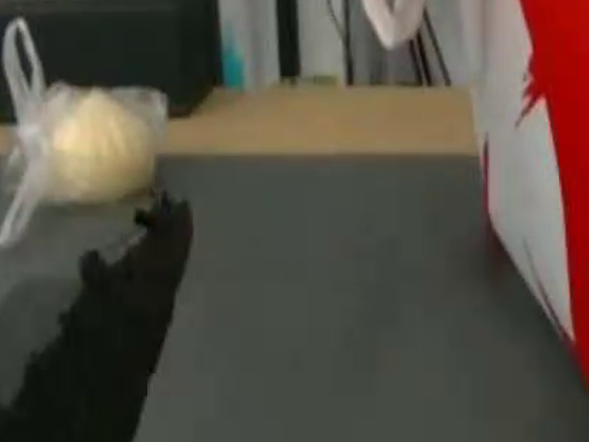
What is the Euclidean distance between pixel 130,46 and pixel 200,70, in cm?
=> About 10.1 centimeters, straight-line.
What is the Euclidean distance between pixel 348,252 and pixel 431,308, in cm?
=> About 8.6 centimeters, straight-line.
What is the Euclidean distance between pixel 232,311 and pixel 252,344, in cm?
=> About 3.6 centimeters, straight-line.
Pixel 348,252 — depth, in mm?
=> Close to 481 millimeters.
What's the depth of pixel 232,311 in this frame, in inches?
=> Close to 16.9 inches.
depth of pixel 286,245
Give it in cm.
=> Roughly 49.7 centimeters from the viewpoint.
